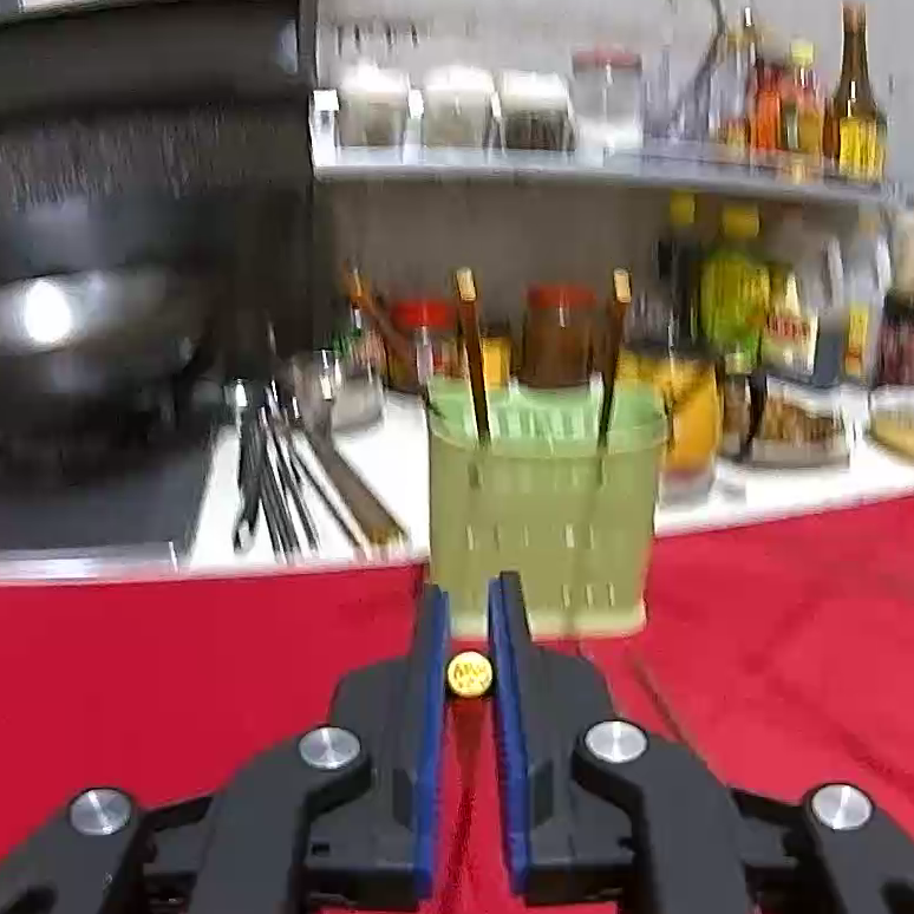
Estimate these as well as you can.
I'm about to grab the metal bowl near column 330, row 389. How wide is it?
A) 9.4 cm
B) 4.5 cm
A

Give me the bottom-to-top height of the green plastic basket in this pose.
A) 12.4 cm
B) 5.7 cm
A

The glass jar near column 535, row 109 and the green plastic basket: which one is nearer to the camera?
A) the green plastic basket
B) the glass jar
A

